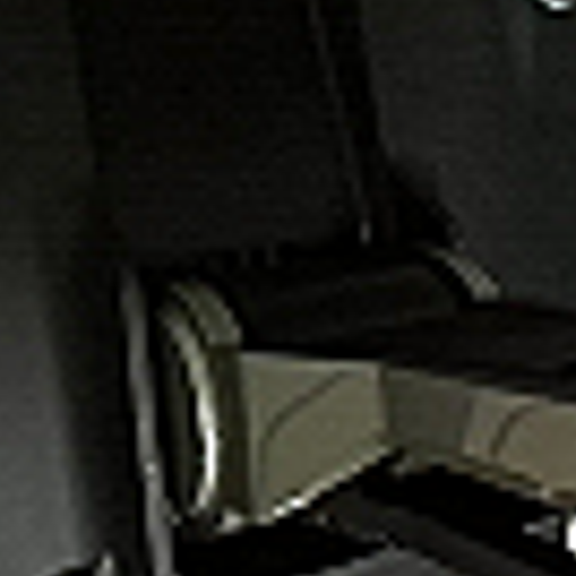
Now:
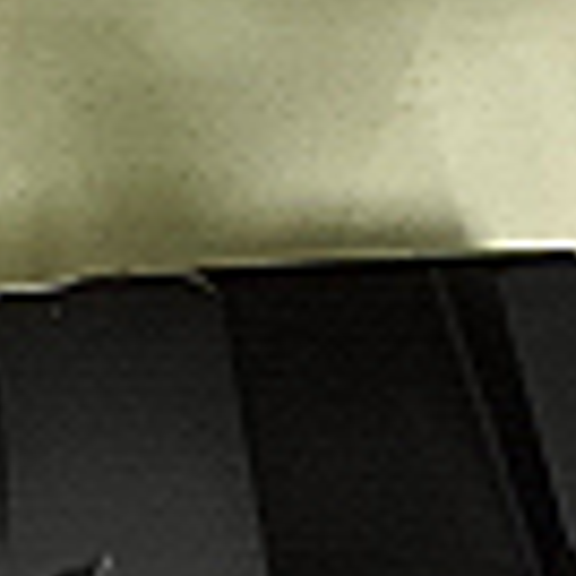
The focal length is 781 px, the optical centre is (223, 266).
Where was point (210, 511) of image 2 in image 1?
[33, 77]
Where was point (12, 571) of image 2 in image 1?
out of view
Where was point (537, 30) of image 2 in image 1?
out of view
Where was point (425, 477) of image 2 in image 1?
[258, 93]
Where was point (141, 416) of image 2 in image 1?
out of view
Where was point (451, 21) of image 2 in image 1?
out of view
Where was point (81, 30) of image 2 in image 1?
out of view
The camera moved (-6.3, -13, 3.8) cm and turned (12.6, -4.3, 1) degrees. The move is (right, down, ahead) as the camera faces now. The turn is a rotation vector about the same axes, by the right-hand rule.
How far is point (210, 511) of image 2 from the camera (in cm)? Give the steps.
Same point in image 1: (33, 77)
Lens distortion: small
Without the rotation = (33, 77) rotated by (-12.6, 4.3, -1) degrees = (97, 257)
Parallax in y = 257 - 511 = -254 px
Pixels from centre = 257 - 266 = -9 px
Depth = (focal length × move down - pixels from centre × move ahead) / parallax = (781 × (-13) - (-9) × 3.8) / (-254) = (-10153 - (-34.2)) / (-254) = -10118.8 / (-254) = 39.8 cm
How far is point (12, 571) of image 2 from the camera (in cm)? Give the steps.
Same point in image 1: out of view, so can't triangulate
Depth ≈ 36.3 cm
